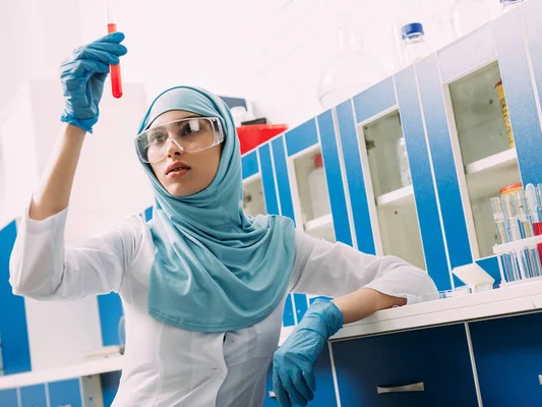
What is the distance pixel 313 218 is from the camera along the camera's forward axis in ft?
7.89

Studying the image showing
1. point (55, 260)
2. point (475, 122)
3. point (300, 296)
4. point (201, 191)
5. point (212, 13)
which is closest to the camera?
point (55, 260)

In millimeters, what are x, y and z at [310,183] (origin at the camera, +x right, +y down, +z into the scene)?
(129, -64, 2391)

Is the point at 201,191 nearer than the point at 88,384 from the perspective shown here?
Yes

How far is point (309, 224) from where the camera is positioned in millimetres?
2398

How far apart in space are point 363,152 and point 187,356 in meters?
0.94

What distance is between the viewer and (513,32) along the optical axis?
1631mm

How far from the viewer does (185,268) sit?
147cm

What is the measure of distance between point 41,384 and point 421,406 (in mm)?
2142

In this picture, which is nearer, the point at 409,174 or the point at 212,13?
the point at 409,174

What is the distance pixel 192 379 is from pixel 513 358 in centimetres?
61

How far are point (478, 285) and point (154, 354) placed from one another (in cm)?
72

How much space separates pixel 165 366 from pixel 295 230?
0.44 m

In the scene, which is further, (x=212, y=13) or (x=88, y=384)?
(x=212, y=13)

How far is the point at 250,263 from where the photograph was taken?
156cm

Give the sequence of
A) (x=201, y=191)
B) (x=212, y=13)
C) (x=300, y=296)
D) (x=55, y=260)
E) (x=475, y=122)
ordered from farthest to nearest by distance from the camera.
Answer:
1. (x=212, y=13)
2. (x=300, y=296)
3. (x=475, y=122)
4. (x=201, y=191)
5. (x=55, y=260)

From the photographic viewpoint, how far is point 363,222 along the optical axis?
2.14 metres

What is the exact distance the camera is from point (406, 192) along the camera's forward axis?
6.62 ft

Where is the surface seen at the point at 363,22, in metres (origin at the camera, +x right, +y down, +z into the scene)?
(0.31, -0.60, 2.47)

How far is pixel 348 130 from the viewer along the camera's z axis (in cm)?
217

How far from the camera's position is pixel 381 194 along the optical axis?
2.12 meters

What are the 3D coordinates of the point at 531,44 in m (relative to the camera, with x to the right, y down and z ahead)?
(0.56, -0.34, 1.59)

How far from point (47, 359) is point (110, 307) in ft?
1.29
